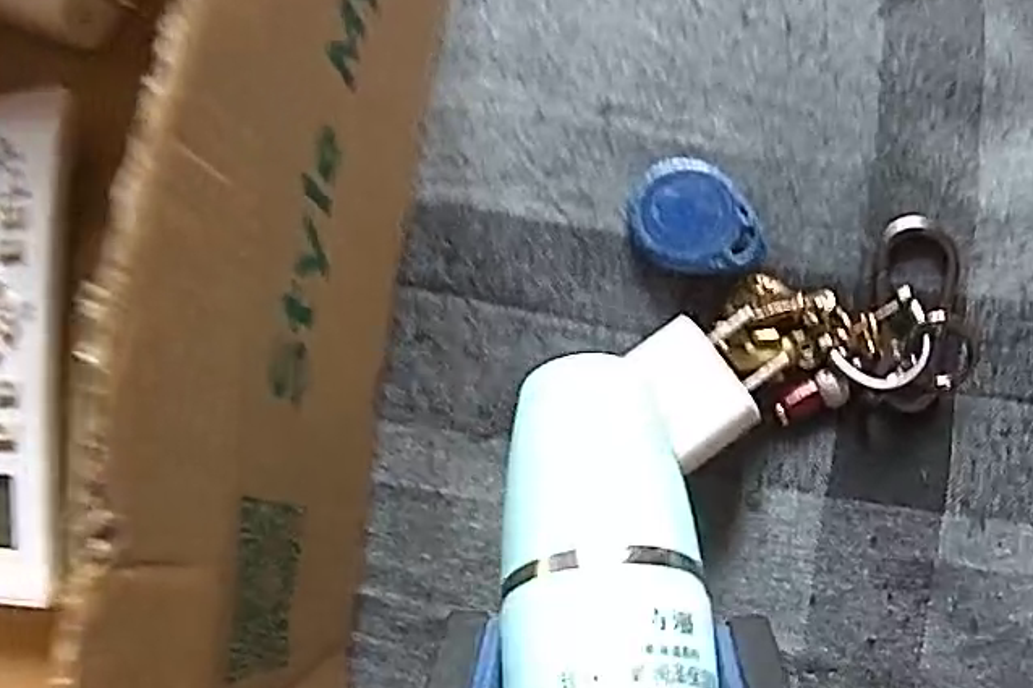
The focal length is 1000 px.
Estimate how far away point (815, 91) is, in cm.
23.5
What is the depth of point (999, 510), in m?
0.22
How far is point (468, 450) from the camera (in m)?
0.23
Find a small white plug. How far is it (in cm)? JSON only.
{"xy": [700, 389], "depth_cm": 20.9}
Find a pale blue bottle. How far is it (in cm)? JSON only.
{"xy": [612, 675], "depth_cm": 10.6}
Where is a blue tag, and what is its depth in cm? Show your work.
Location: (695, 219)
Edge pixels: (623, 213), (760, 224)
Size in pixels = sqrt((760 - 623)^2 + (224 - 213)^2) = 137 px
True size ≈ 3.2 cm
Depth = focal length * true size / size in pixels = 1000 * 3.2 / 137 = 23.4 cm
